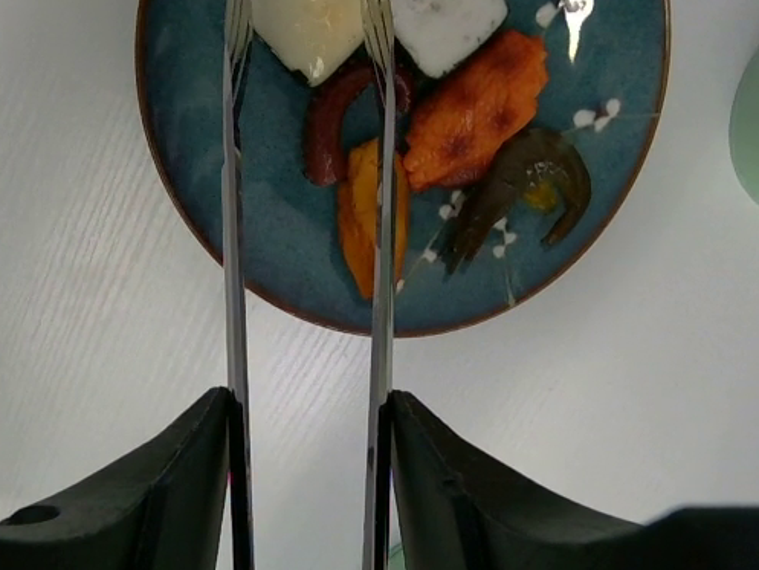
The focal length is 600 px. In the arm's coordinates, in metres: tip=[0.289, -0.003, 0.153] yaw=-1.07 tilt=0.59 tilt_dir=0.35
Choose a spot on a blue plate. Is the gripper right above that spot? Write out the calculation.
Blue plate: pixel (297, 268)
Spot straight below the gripper: (291, 301)
Gap right in the picture ≈ 0.003 m
Gap up in the picture ≈ 0.013 m
Picture right, in the arm's axes = (cos(yaw), sin(yaw)) = (cos(-1.07), sin(-1.07)) = (0.480, -0.877)
Picture up, in the arm's axes = (-sin(yaw), cos(yaw)) = (0.877, 0.480)
Move = gap right × picture right + gap up × picture up = 0.003 × (0.480, -0.877) + 0.013 × (0.877, 0.480) = (0.013, 0.004) m
New position = tip + move = (0.289, -0.003) + (0.013, 0.004) = (0.302, 0.001) m
Length of the move = √(0.013² + 0.004²) = 0.014 m
Lined up (within 0.02 m)? 0.014 < 0.02, so yes
